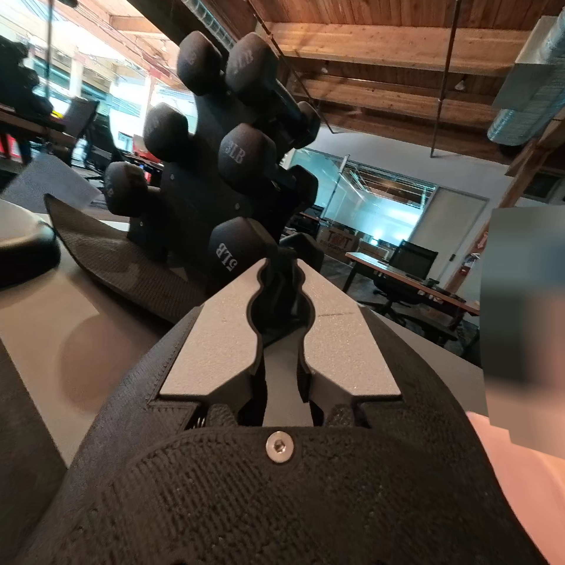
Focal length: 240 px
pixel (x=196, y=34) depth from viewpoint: 26 centimeters
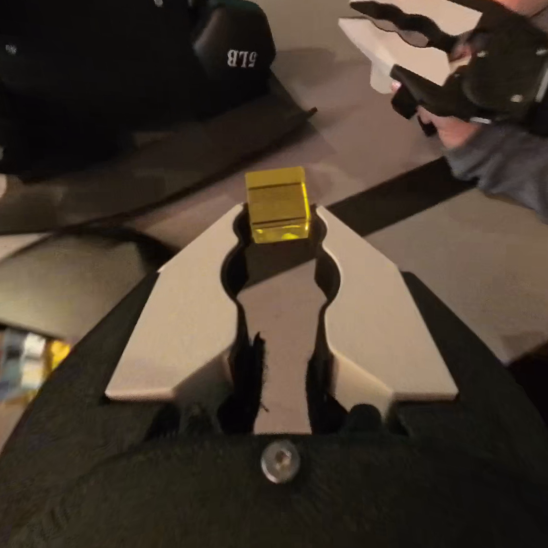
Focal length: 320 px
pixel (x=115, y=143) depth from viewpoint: 37 centimeters
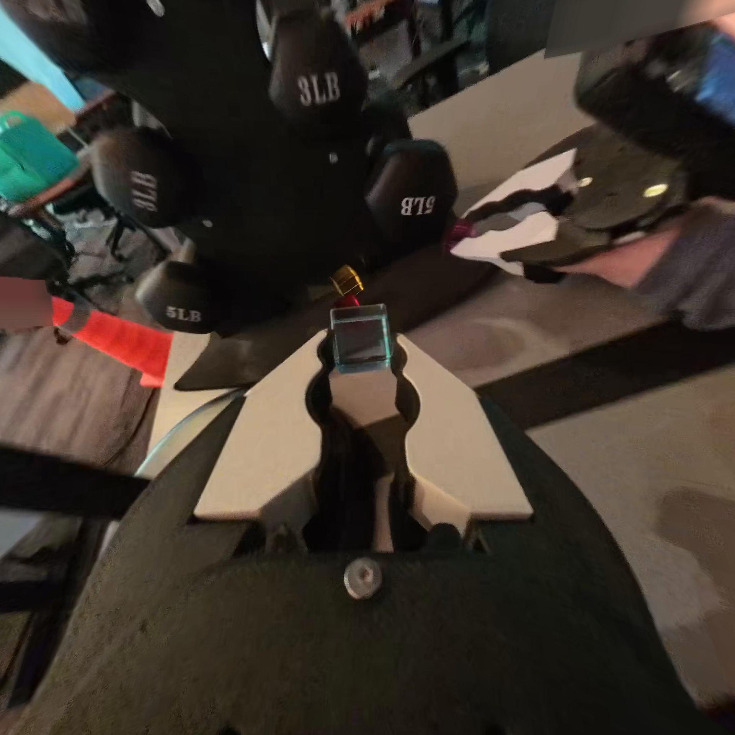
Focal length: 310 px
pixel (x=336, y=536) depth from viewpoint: 21 centimeters
